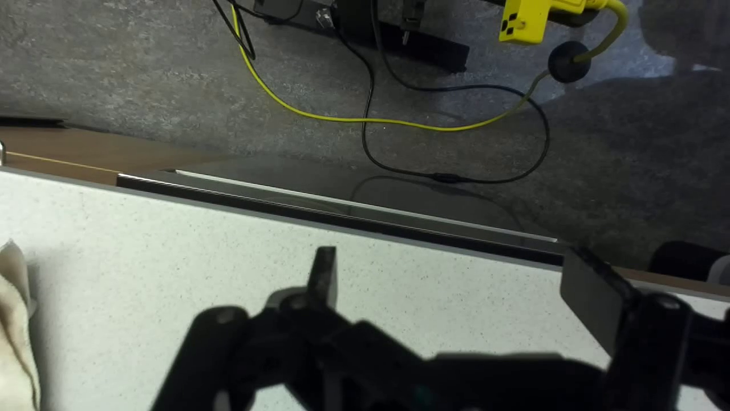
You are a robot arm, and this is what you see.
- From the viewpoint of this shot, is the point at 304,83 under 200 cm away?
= Yes
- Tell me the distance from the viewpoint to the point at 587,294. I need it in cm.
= 14.1
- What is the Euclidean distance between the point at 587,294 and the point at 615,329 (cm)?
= 1.6
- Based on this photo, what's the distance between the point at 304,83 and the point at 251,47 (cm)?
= 19.2
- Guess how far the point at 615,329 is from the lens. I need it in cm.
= 12.7
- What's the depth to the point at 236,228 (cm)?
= 43.7
